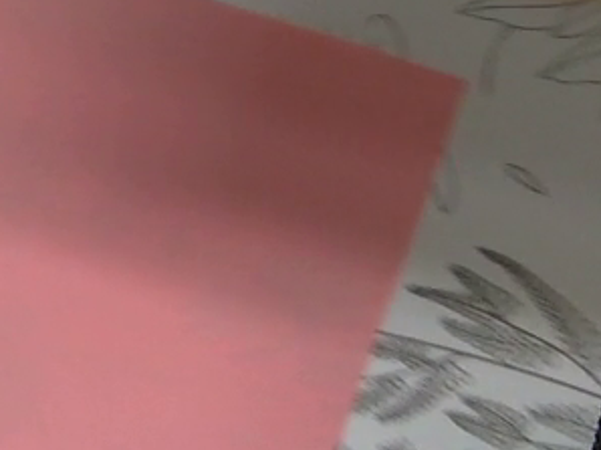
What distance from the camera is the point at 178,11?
0.141 metres

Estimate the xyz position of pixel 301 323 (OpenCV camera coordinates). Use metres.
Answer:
(0.000, 0.017, 0.144)

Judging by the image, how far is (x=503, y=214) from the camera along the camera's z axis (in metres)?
0.140

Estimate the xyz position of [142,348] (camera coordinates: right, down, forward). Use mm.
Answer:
(-30, 23, 147)

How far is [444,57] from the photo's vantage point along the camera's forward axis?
0.138 meters

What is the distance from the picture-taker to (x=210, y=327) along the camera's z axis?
0.146 meters

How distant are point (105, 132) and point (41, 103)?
1.4 cm

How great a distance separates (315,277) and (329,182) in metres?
0.017

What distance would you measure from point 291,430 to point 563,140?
69mm

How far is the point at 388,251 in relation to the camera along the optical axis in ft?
0.466

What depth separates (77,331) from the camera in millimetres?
148

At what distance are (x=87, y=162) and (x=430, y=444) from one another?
0.079 meters

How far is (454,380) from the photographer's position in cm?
14.3

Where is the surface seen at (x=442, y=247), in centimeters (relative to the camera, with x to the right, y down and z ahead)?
(2.4, 0.3, 14.1)

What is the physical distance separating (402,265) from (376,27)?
4.2cm

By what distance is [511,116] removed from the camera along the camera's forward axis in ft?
0.453

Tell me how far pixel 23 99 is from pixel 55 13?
0.018 metres

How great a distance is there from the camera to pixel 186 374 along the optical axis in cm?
14.7
